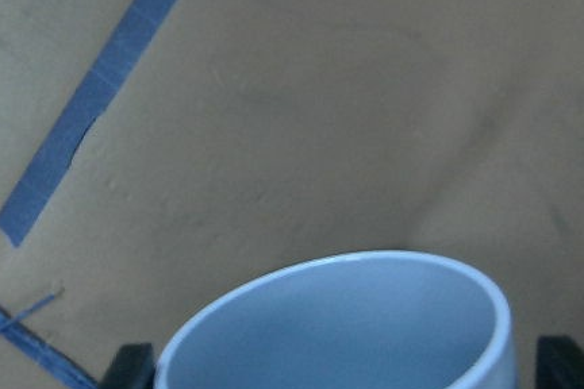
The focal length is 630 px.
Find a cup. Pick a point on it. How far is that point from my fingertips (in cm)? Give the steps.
Where the fingertips would meet: pixel (341, 355), depth ≈ 16.0 cm
Cup: pixel (368, 350), depth ≈ 17.0 cm
Forward = object depth − fingertip depth = 17.0 − 16.0 = 1.0 cm
Right of the fingertips ≈ 0.8 cm
Down from the fingertips ≈ 0.2 cm
Straight-line distance = √(forward² + right² + down²) = √(1.0² + 0.8² + 0.2²) = 1.3 cm
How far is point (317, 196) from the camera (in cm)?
17.9
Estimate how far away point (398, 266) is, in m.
0.17
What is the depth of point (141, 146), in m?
0.18
